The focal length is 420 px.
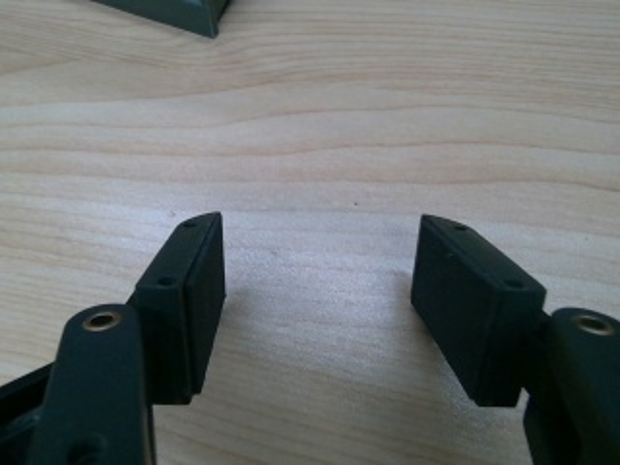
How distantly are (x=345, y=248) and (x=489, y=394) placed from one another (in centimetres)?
5.3

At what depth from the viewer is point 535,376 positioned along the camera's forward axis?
0.068 metres

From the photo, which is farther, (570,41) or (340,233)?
(570,41)

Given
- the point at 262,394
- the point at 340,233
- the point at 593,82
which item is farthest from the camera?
the point at 593,82

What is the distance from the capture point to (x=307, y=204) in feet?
0.404

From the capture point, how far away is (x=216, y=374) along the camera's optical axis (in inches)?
3.93

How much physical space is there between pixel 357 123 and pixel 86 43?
112 mm

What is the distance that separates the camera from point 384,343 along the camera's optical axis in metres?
0.104

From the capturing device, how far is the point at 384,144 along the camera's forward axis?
0.439 ft

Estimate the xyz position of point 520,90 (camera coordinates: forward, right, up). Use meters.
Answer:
(0.145, 0.070, 0.048)

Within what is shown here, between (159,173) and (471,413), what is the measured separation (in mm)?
107

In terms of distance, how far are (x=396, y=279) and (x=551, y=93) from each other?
88 millimetres

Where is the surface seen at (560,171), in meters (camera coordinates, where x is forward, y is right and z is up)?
(0.128, 0.074, 0.018)

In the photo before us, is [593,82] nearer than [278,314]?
No

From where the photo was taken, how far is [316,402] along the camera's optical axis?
9.7cm

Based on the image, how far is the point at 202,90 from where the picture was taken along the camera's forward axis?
5.76 inches

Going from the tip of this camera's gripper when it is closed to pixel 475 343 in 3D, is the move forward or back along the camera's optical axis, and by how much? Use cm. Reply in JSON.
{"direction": "back", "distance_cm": 4.0}

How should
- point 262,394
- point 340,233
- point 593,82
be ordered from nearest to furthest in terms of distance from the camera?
point 262,394 → point 340,233 → point 593,82

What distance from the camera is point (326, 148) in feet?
0.437

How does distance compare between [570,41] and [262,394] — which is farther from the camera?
[570,41]

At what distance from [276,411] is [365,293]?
0.036m

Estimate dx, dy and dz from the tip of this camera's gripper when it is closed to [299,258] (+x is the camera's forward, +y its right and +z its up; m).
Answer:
(0.002, -0.005, -0.001)

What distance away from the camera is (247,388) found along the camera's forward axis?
0.323 feet

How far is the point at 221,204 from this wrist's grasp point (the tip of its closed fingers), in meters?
0.034

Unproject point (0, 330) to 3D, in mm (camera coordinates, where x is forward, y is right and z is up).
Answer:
(105, -81, -26)

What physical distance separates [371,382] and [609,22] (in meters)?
0.160

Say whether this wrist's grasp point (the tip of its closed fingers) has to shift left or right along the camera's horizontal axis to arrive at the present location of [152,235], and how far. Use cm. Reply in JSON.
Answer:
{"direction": "left", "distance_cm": 4.8}
